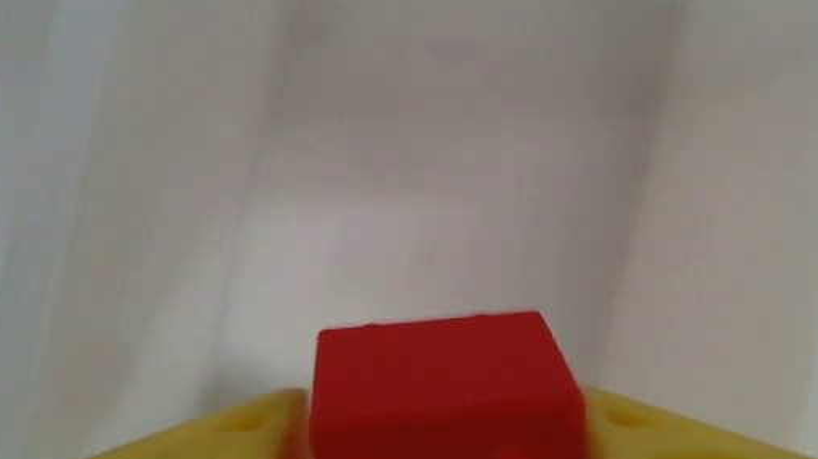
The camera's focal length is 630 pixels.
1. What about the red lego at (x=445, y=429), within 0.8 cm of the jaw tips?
no
